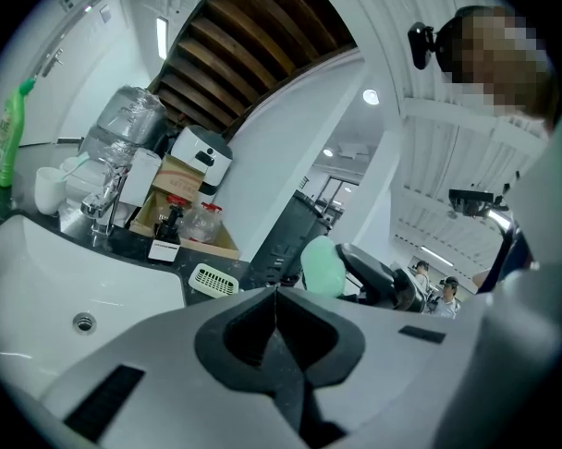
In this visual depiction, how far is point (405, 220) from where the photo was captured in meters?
3.344

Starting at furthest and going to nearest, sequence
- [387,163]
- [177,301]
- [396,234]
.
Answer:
[396,234], [387,163], [177,301]

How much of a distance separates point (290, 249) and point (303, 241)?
0.664 feet

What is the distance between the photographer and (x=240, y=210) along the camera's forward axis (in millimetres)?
981

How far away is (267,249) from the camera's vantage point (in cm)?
112.3

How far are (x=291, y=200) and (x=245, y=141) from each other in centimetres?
101.8

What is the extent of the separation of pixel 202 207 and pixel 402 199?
376.4 cm

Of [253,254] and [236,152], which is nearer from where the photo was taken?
[253,254]

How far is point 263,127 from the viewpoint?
130.7 centimetres

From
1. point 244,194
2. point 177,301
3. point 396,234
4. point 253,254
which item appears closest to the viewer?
point 177,301

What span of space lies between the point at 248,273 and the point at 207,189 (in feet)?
3.189

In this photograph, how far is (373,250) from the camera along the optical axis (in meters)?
4.818

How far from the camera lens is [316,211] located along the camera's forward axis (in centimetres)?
124.2

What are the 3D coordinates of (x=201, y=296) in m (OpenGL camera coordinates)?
(-0.177, -0.164, -0.270)

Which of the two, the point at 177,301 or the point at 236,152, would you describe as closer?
the point at 177,301

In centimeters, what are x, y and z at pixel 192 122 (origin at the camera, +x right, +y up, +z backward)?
(-128.5, 149.8, -153.6)

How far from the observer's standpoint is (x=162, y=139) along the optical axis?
1.180 metres

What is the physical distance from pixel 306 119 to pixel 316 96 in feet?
1.085

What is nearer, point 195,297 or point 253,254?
point 195,297

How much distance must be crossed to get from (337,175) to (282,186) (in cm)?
596.6

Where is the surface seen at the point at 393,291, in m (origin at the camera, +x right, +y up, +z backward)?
(0.130, -0.078, -0.129)

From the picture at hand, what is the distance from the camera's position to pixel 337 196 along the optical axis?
5.986 meters

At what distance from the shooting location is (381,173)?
48.32 inches
